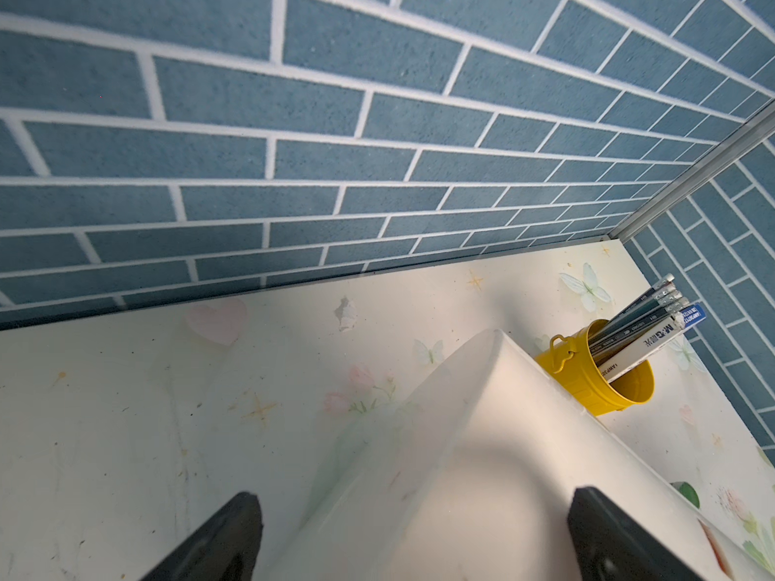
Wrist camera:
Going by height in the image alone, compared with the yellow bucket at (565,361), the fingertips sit lower.
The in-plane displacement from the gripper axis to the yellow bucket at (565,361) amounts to 17.1 centimetres right and 13.3 centimetres down.
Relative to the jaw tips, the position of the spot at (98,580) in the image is lower.
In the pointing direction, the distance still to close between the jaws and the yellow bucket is 24.6 centimetres.
